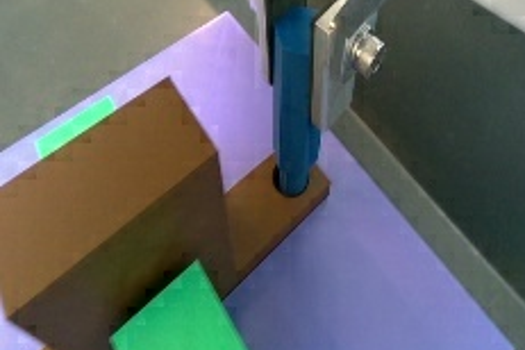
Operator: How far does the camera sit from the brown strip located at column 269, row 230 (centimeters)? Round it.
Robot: 17 cm.
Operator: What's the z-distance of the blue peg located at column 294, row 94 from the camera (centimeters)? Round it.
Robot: 14 cm.
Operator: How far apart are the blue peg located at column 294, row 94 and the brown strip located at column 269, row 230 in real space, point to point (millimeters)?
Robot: 57 mm.
